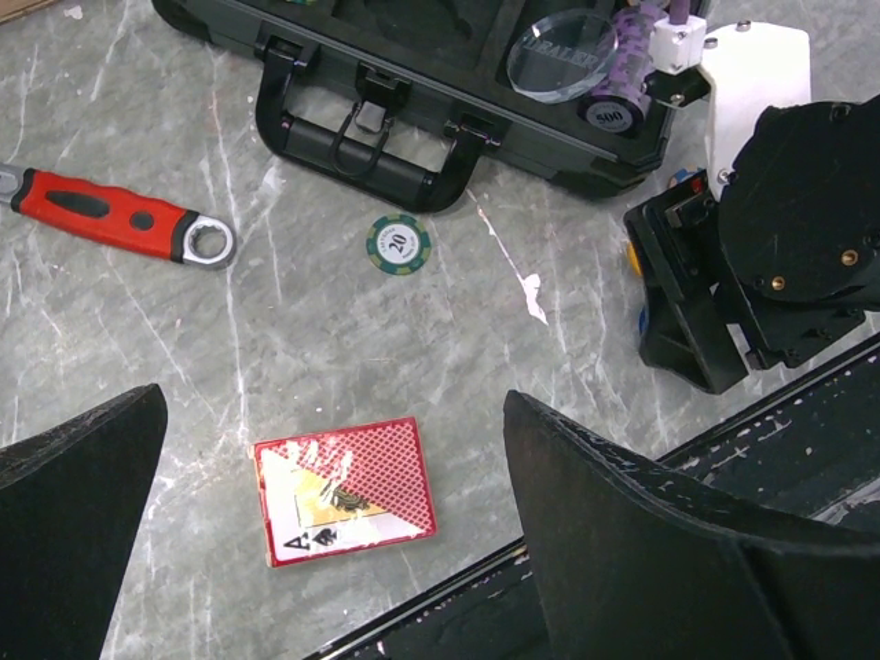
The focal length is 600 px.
**Question:** Could you say whether the red-handled wrench seen at <36, 195> or the case handle seen at <376, 151> is closer to the end effector tips? Answer in a sentence.
**Answer:** Between the case handle seen at <376, 151> and the red-handled wrench seen at <36, 195>, the end-of-arm tool is nearest to the case handle.

**Question:** Does the card deck seen at <344, 490> lie closer than 0.4 m to the tips of the claw? Reply YES or NO.
**Answer:** YES.

